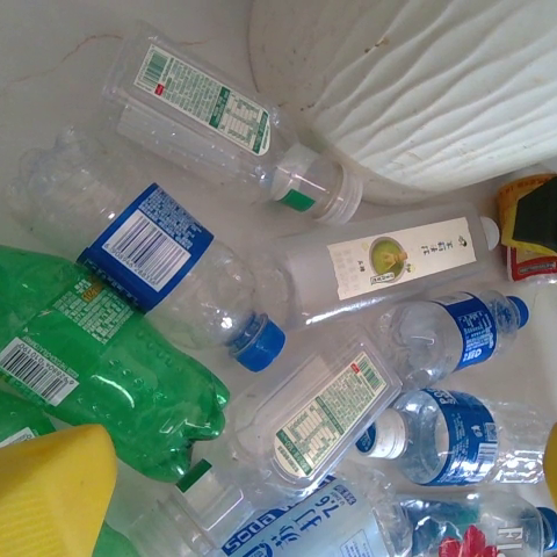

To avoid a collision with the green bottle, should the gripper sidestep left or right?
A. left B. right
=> B
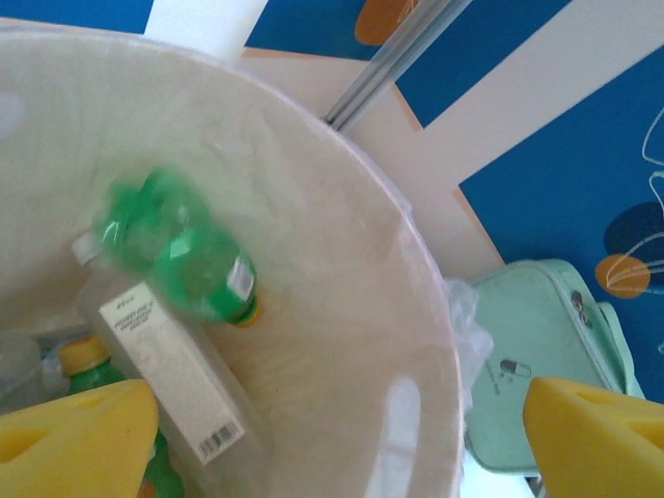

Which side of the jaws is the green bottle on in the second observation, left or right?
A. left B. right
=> A
